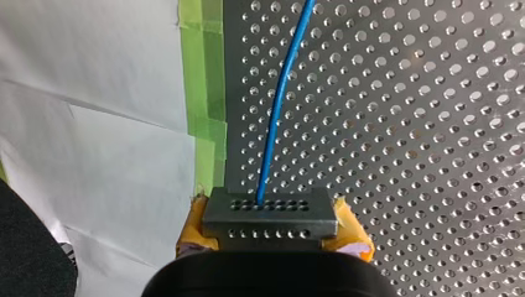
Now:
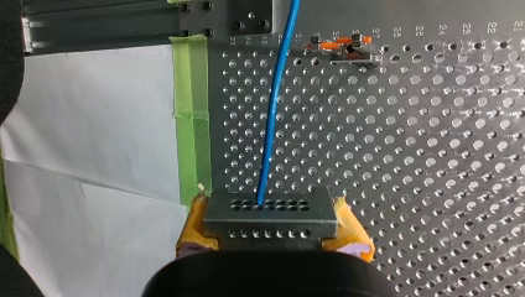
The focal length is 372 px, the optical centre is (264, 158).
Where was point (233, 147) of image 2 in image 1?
[253, 71]
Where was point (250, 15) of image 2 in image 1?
out of view
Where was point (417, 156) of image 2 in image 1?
[486, 92]
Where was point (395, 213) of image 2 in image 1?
[446, 157]
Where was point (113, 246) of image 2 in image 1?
[112, 175]
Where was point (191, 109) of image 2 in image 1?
[200, 18]
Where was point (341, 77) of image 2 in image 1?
out of view
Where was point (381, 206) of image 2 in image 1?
[430, 148]
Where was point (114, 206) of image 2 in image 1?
[110, 131]
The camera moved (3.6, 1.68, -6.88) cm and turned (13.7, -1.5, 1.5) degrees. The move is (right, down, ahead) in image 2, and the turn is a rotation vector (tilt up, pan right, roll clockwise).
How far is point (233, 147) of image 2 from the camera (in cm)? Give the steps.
In image 1: (253, 71)
Lens distortion: small
Corrected for the turn = (253, 71) rotated by (-13.7, 1.5, -1.5) degrees = (262, 162)
Disparity in x = 262 − 233 = 29 px
Pixels from centre = 262 − 264 = -2 px
Depth = (focal length × move right − pixels from centre × move ahead) / disparity = (372 × 3.6 − (-2) × (-6.88)) / 29 = (1339.2 − 13.76) / 29 = 1325.44 / 29 = 45.7 cm
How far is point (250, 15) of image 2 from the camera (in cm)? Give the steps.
In image 1: out of view, so can't triangulate
Depth ≈ 41.4 cm
